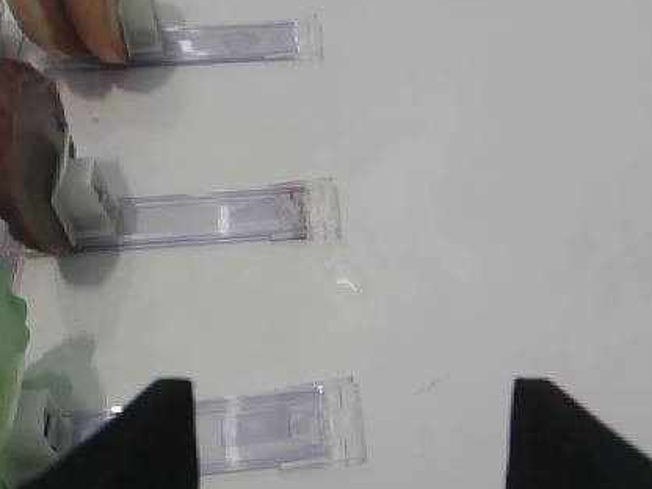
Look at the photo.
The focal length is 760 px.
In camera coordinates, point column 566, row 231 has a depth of 37cm.
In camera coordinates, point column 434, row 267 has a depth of 35cm.
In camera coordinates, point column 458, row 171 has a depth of 39cm.
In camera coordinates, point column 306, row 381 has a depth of 32cm.
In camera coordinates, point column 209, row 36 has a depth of 45cm.
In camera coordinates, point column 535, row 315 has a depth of 34cm.
